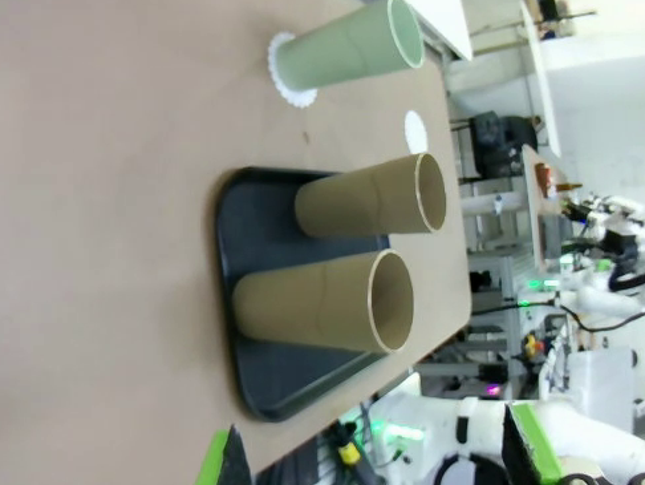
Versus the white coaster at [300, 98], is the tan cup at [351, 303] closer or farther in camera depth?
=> closer
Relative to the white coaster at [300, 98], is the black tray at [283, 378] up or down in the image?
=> down
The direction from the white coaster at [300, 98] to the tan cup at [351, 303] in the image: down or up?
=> down
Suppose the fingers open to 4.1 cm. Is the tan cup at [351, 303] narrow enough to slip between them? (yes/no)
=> no
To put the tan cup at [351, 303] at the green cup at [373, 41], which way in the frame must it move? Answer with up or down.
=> up
